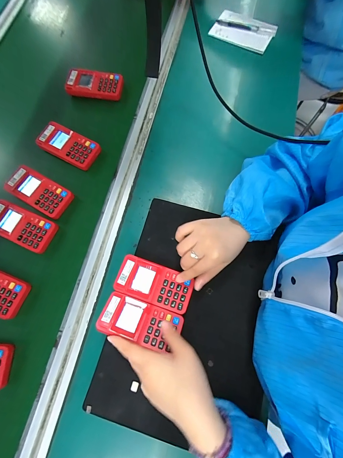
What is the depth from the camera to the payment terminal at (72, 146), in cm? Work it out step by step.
Edges: (40, 132), (95, 160)
Real span parallel to the image plane ≈ 12.6 cm
Span in pixels = √((95 - 40)² + (160 - 132)²) = 62 px
Focal length ≈ 220 px
Depth = focal length · real span / span in pixels = 220 · 12.6 / 62 = 44.7 cm
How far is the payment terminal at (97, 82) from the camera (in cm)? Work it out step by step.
Edges: (65, 81), (123, 88)
Real span parallel to the image plane ≈ 13.1 cm
Span in pixels = √((123 - 65)² + (88 - 81)²) = 58 px
Depth = focal length · real span / span in pixels = 220 · 13.1 / 58 = 49.7 cm
